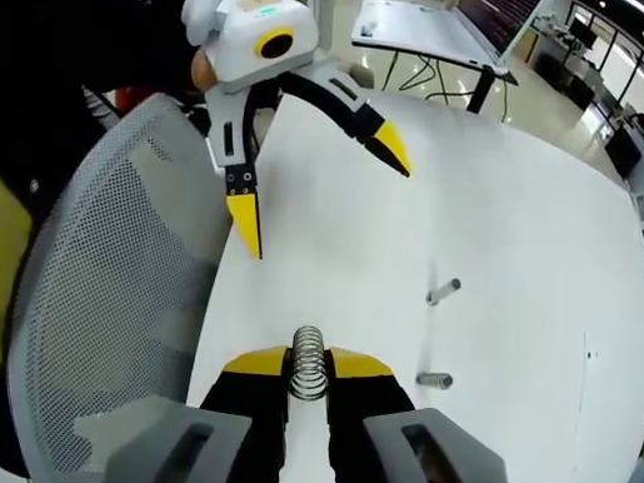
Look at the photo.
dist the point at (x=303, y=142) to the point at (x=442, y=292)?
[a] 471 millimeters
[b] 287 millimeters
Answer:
b
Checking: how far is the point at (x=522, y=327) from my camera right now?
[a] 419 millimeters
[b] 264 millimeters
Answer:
b
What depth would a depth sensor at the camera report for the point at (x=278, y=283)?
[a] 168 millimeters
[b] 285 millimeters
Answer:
b
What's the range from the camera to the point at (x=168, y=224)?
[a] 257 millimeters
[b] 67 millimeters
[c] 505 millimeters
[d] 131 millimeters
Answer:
a
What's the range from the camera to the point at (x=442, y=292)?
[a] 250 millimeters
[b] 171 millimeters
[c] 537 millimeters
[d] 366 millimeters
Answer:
a
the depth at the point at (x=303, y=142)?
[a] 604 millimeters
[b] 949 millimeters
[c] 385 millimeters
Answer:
c
